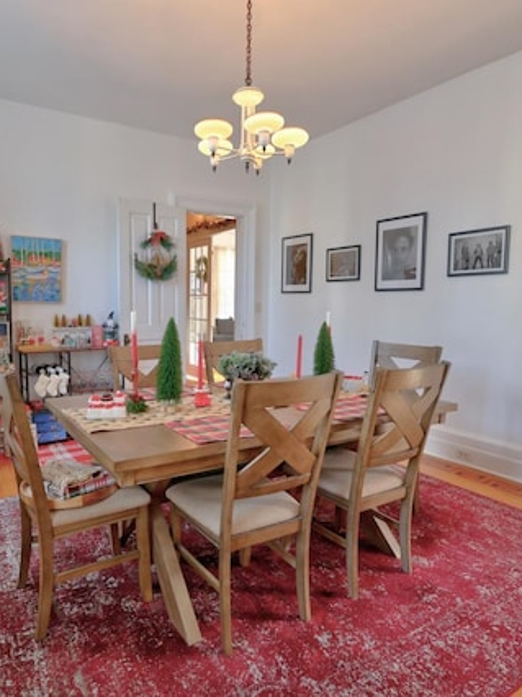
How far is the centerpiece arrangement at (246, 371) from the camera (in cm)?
224.4
